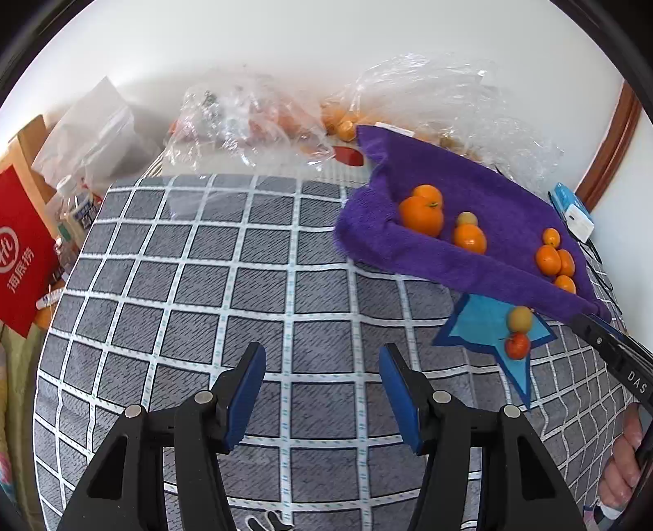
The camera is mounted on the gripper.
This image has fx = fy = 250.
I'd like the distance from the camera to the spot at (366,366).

About 14.3 cm

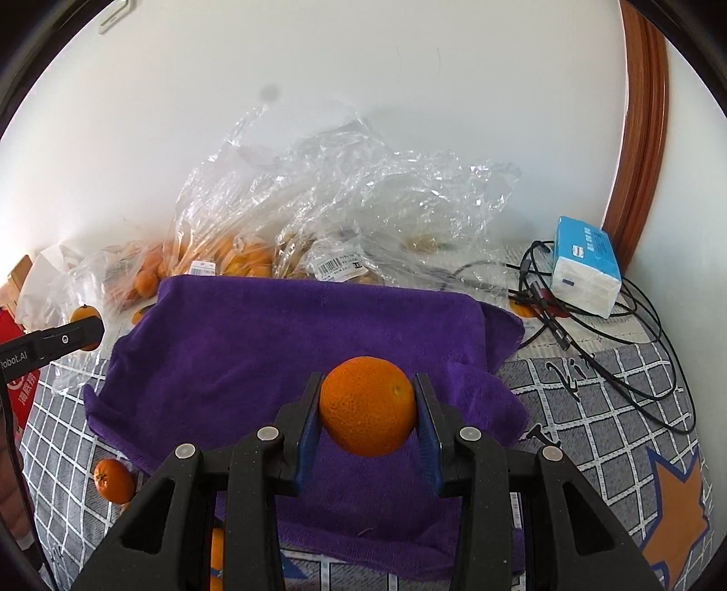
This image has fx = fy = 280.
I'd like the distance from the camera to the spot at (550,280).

About 28.6 cm

